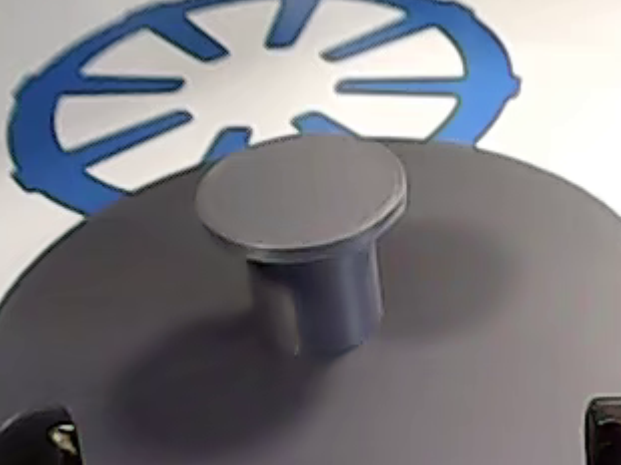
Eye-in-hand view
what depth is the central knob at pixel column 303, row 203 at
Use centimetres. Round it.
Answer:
~16 cm.
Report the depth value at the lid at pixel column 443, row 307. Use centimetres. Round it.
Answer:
~18 cm.
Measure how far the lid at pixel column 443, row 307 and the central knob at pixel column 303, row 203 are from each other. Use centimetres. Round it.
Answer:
~3 cm.
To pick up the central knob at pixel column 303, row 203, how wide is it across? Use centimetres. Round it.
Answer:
~2 cm.
